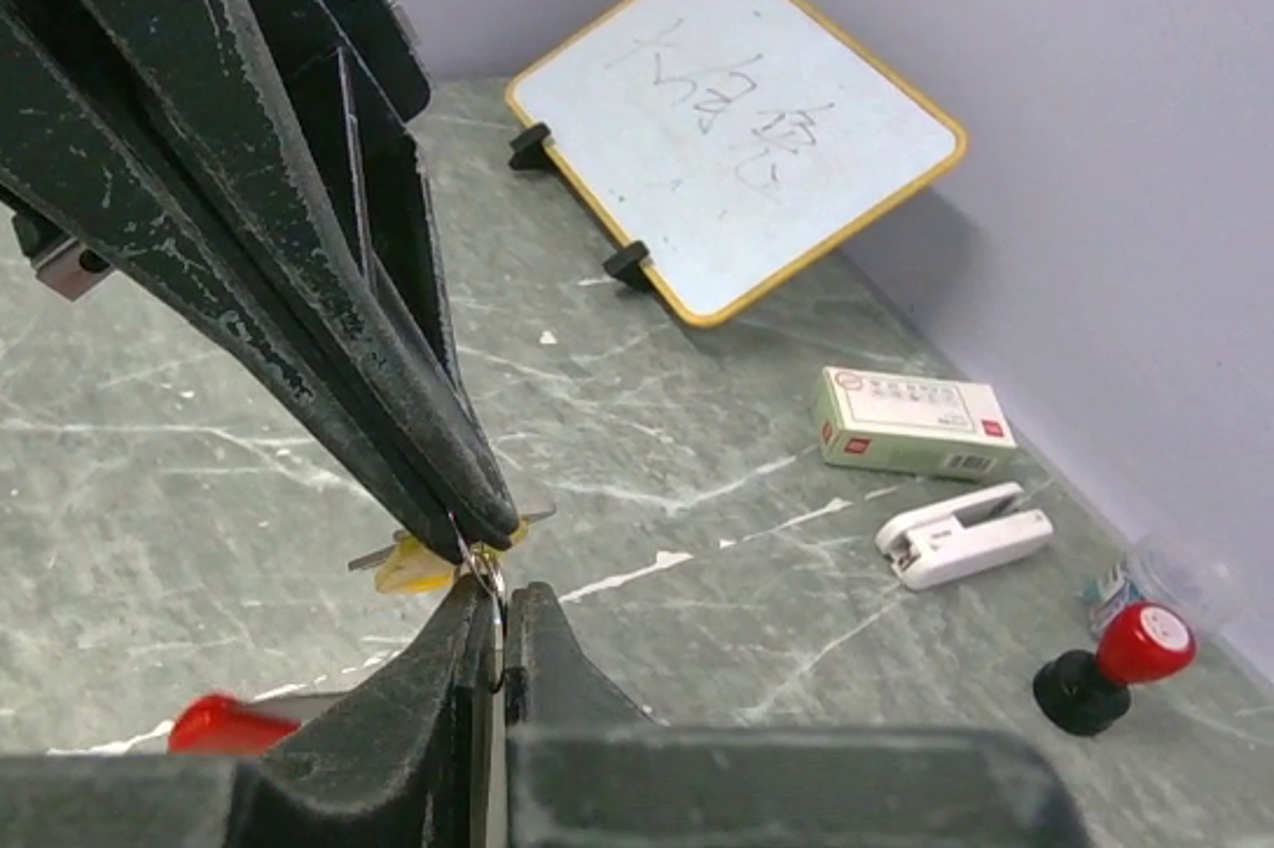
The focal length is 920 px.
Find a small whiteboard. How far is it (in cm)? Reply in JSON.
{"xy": [725, 129], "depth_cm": 64.1}
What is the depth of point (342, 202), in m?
0.133
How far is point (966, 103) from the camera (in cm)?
62.0
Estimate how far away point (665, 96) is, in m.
0.673
